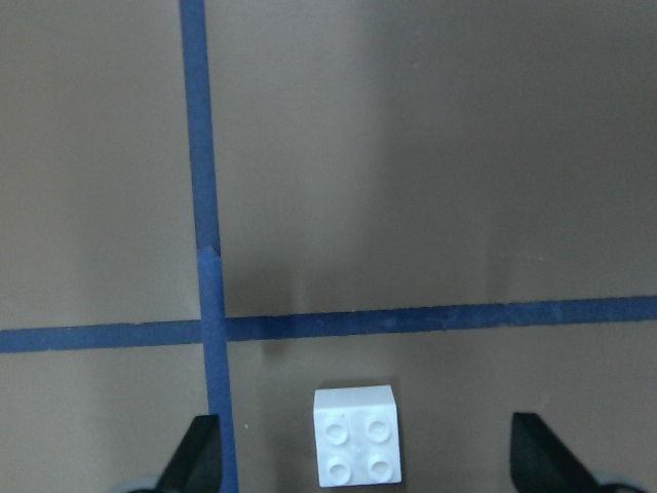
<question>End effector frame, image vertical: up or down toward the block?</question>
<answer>Down.</answer>
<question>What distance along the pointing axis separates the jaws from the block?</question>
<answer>Around 2.2 centimetres.</answer>
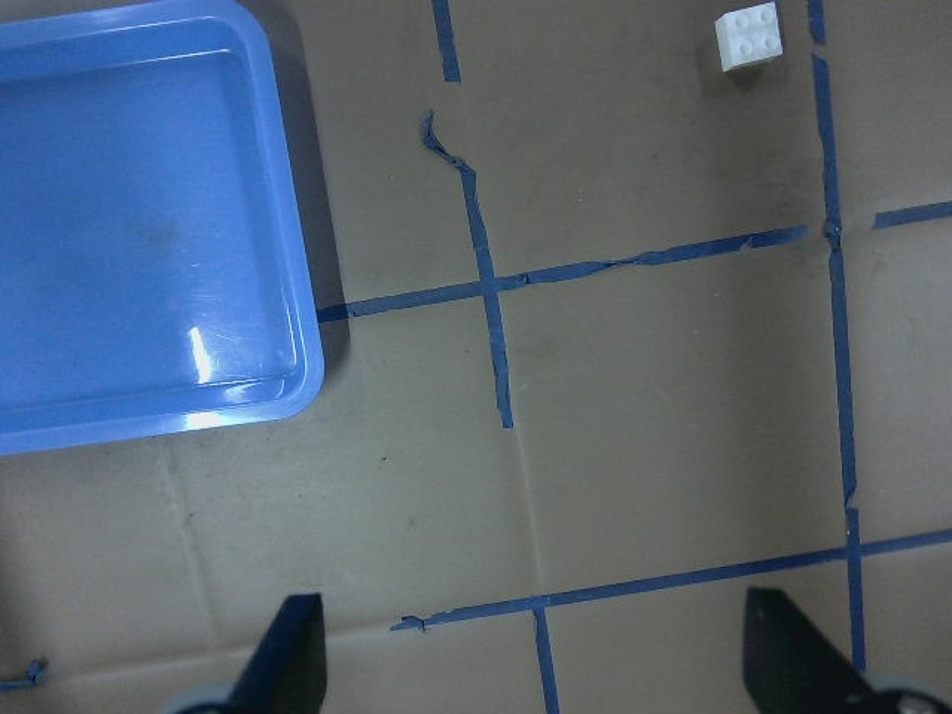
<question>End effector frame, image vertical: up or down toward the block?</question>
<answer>Up.</answer>
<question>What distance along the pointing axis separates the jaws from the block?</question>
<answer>Around 28.5 centimetres.</answer>
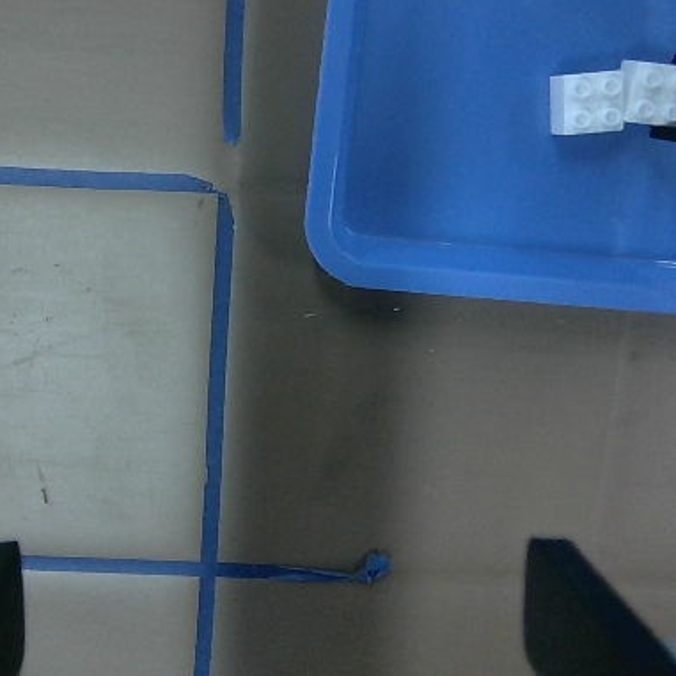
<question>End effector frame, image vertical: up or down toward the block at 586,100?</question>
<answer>Up.</answer>
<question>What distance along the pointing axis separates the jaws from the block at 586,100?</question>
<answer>Around 28.9 centimetres.</answer>
